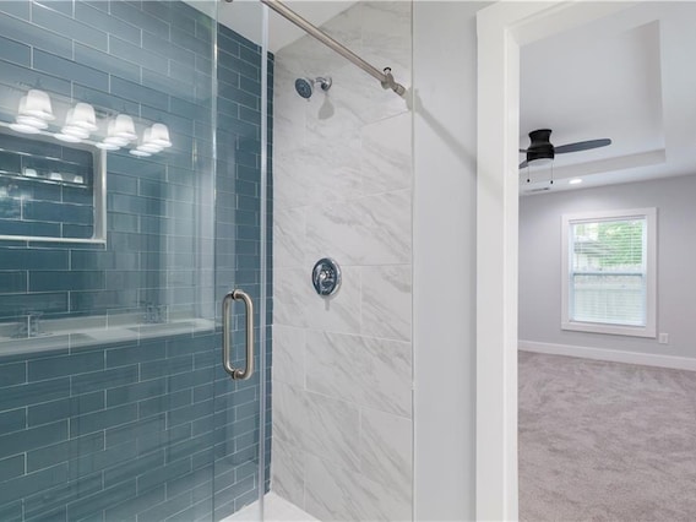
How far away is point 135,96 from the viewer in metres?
1.68

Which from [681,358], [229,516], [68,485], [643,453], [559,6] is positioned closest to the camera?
[559,6]

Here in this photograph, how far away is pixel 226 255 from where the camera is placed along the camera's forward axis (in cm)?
200

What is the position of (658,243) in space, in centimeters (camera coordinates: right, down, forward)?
(423, -24, 511)

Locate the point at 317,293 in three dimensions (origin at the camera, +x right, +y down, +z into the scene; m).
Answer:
(-0.16, 0.17, 2.00)

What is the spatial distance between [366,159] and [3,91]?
1.39m

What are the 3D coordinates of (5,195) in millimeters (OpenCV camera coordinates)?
(-1234, -236, 1376)

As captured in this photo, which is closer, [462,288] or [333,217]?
[462,288]

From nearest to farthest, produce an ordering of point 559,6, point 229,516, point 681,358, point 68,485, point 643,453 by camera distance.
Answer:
point 559,6 → point 68,485 → point 229,516 → point 643,453 → point 681,358

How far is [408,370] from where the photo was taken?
1.63 meters

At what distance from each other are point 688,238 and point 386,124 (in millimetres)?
5338

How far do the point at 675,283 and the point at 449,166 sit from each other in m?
5.32

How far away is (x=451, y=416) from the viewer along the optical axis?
58.9 inches

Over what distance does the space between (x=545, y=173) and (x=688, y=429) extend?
3270 mm

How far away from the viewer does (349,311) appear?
73.2 inches

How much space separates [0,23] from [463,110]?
5.62 feet

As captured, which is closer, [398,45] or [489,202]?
[489,202]

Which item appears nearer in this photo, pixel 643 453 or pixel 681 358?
pixel 643 453

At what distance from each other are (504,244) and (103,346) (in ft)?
5.41

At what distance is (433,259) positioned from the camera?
5.10 ft

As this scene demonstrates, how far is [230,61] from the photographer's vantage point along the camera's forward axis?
2.10 m

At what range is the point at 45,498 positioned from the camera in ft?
4.82

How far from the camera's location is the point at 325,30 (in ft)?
6.66
